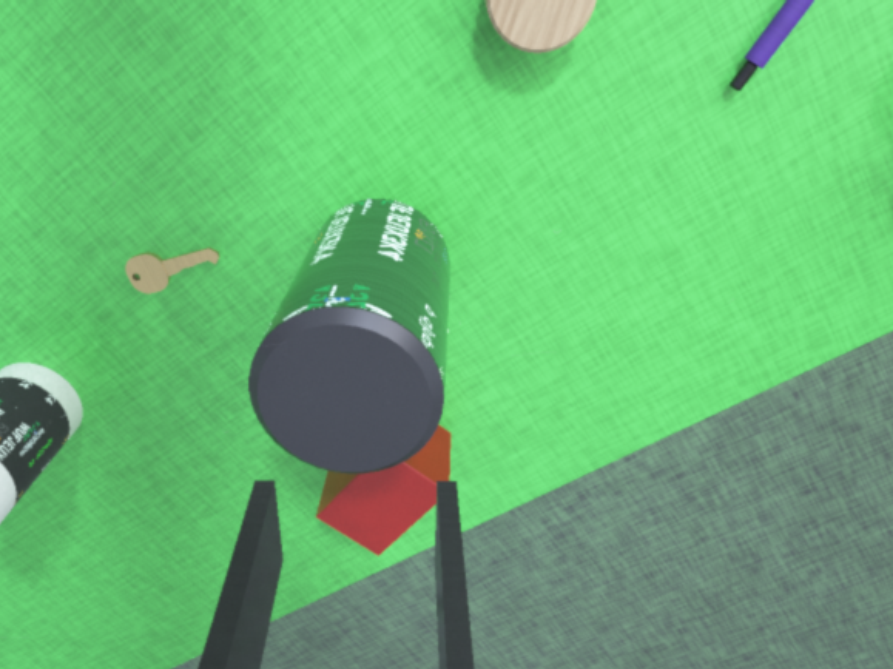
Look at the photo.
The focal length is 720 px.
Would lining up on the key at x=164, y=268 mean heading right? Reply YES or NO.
NO
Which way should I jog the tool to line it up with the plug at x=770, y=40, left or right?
Right
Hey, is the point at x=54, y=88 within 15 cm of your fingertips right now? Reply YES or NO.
NO
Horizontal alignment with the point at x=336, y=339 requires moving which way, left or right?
Left
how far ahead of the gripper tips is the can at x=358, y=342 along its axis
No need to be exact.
Roughly 9 cm
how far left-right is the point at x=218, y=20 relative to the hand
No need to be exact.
Left by 7 cm
